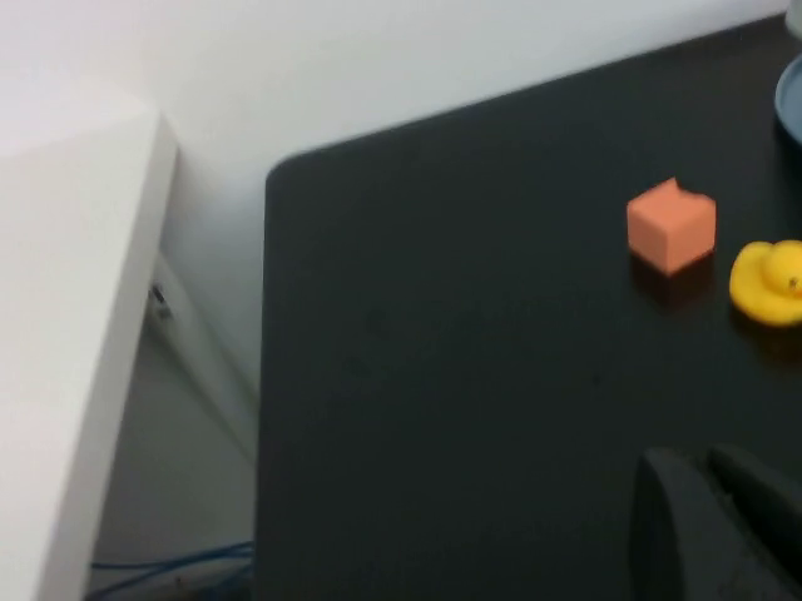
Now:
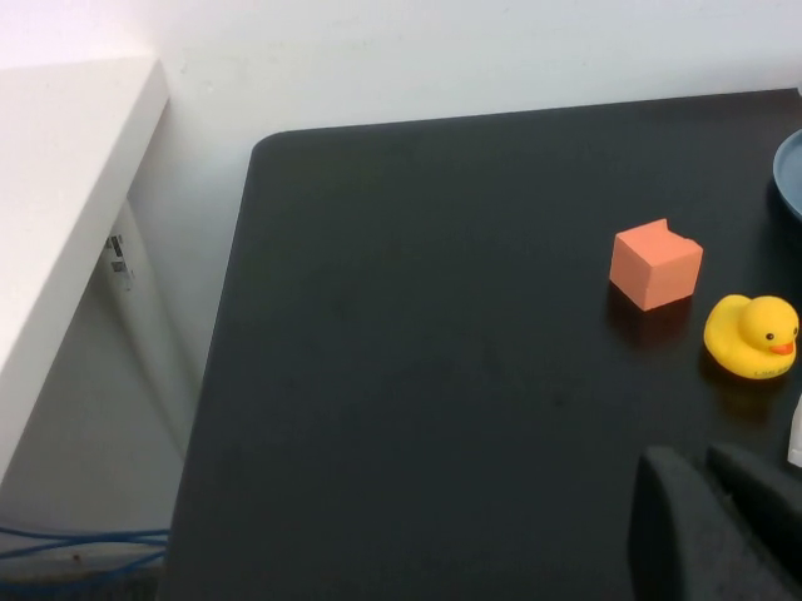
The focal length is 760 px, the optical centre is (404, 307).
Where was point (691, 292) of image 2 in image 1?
[711, 246]
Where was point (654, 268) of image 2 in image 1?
[671, 232]
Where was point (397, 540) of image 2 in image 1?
[468, 540]
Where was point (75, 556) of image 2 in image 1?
[178, 578]
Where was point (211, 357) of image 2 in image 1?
[265, 392]
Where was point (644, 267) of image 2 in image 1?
[661, 233]
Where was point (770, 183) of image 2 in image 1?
[774, 119]
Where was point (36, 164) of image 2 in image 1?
[70, 239]
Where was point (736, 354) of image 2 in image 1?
[763, 305]
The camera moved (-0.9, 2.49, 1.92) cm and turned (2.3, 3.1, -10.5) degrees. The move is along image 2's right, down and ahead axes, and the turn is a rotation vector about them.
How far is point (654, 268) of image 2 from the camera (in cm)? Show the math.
Same point in image 1: (671, 232)
Lens distortion: small
Without the rotation = (671, 232) rotated by (-2.3, -3.1, 10.5) degrees = (632, 309)
Parallax in y = 309 - 268 = 41 px
Pixels from centre = 309 - 307 = 2 px
Depth = (focal length · move down - pixels from centre · move ahead) / parallax = (760 · 2.49 - 2 · 1.92) / 41 = (1892.4 - 3.84) / 41 = 1888.56 / 41 = 46.1 cm
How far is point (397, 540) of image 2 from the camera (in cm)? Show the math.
Same point in image 1: (468, 540)
Lens distortion: small
Without the rotation = (468, 540) rotated by (-2.3, -3.1, 10.5) degrees = (381, 577)
Parallax in y = 577 - 540 = 37 px
Pixels from centre = 577 - 307 = 270 px
Depth = (focal length · move down - pixels from centre · move ahead) / parallax = (760 · 2.49 - 270 · 1.92) / 37 = (1892.4 - 518.4) / 37 = 1374 / 37 = 37.1 cm
